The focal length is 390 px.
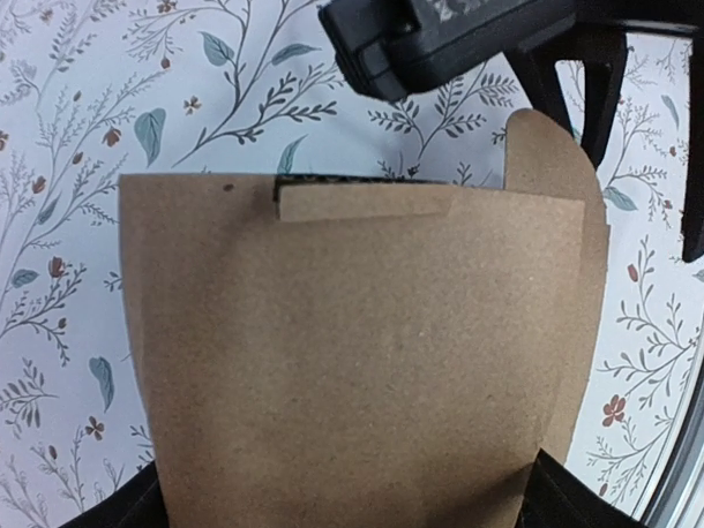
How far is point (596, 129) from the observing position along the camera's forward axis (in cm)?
14.2

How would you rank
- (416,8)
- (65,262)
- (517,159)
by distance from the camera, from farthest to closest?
1. (65,262)
2. (517,159)
3. (416,8)

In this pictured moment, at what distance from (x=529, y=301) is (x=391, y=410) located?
35 millimetres

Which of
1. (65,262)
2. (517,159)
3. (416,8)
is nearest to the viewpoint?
(416,8)

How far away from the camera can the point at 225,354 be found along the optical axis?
69 millimetres

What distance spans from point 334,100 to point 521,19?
14.1cm

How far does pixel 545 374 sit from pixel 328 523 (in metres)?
0.056

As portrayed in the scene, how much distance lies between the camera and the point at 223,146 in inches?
7.27

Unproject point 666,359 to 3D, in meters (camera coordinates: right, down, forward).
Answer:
(0.193, 0.059, 0.183)

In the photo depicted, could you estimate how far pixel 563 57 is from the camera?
123 millimetres

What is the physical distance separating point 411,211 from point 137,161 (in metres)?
0.171

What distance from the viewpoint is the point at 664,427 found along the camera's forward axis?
17.8cm

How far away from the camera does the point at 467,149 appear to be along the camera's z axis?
191 mm

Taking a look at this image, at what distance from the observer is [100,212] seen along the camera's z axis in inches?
6.97

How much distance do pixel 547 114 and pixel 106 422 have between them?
9.72 inches

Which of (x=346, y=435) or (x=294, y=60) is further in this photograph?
(x=294, y=60)

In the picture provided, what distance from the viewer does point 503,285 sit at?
7.4cm

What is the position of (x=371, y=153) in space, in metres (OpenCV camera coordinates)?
(0.009, -0.054, 0.188)

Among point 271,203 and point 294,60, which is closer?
point 271,203

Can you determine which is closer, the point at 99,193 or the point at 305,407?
the point at 305,407

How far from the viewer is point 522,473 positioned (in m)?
0.076

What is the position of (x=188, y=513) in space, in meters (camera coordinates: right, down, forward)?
(-0.035, 0.053, 0.067)
